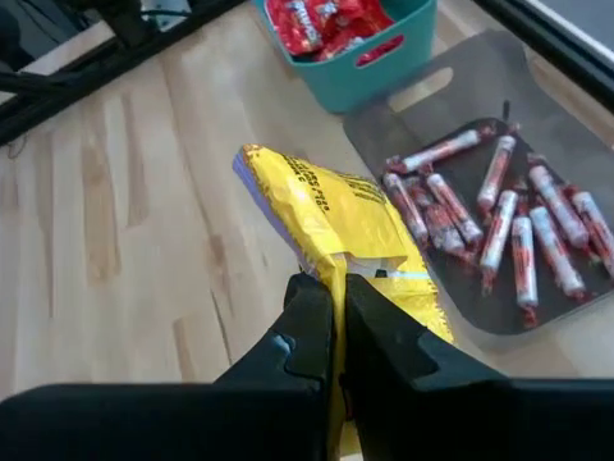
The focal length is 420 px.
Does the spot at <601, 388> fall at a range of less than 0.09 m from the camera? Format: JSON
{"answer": true}

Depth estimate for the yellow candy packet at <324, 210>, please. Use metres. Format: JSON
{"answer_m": 0.11}

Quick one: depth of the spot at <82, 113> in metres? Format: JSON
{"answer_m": 0.58}

